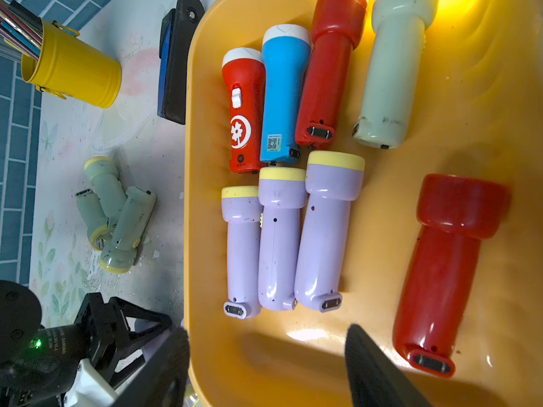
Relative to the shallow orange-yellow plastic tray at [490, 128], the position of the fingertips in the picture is lower.
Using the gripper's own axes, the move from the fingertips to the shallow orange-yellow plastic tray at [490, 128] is 16.3 centimeters right, 4.9 centimeters up and 11.7 centimeters forward.
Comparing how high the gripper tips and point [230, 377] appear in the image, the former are higher.
